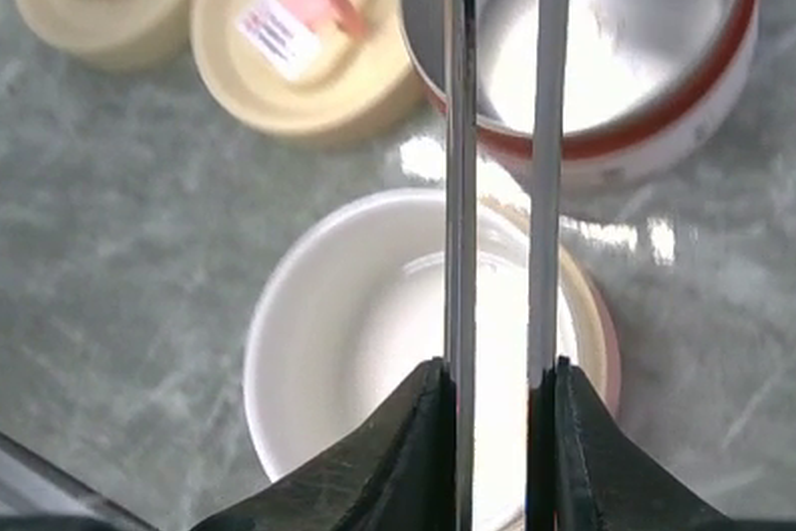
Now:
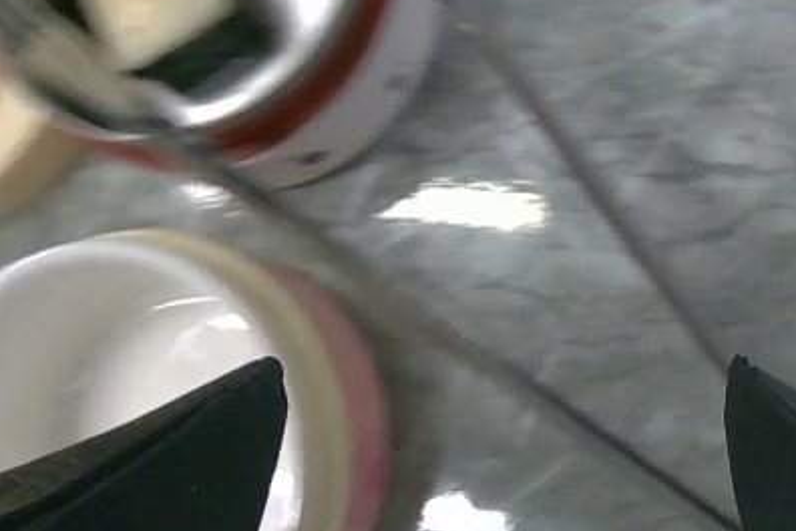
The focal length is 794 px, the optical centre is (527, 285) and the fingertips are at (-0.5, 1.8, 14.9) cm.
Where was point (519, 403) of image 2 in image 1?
[731, 412]
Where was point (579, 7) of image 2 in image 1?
out of view
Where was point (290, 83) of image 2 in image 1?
[620, 121]
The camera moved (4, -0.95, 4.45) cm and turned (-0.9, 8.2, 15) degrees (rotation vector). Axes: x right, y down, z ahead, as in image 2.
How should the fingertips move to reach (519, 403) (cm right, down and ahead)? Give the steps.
Same point in image 1: (731, 412)
Lens distortion: small
With the camera's turn undone = (731, 412) rotated by (0.9, -8.2, -15) degrees = (638, 355)
Shift in x = 638 − 519 = 119 px
Pixels from centre = 638 − 527 = 111 px
Depth = (focal length × move right − pixels from centre × move ahead) / shift = (794 × 4 − 111 × 4.45) / 119 = (3176 − 493.95) / 119 = 2682.05 / 119 = 22.5 cm
Right of the camera = (x − centre x) × depth / focal length = (519 − 527) × 22.5 / 794 = -0.2 cm
Down from the camera = (y − centre y) × depth / focal length = (403 − 285) × 22.5 / 794 = 3.3 cm
Offset = (right, down, depth) − fingertips = (-0.2, 3.3, 22.5) − (-0.5, 1.8, 14.9) = (0.3, 1.5, 7.6) cm
Is that point where the fingertips would close? no
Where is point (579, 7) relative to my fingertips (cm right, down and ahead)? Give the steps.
Same point in image 1: out of view, so can't triangulate
Depth by eye ≈ 23.1 cm
Right of the camera = (x − centre x) × depth / focal length = (579 − 527) × 23.1 / 794 = 1.5 cm
Down from the camera = (y − centre y) × depth / focal length = (7 − 285) × 23.1 / 794 = -8.1 cm
Offset = (right, down, depth) − fingertips = (1.5, -8.1, 23.1) − (-0.5, 1.8, 14.9) = (2.0, -9.9, 8.2) cm
Is that point where the fingertips would close? no
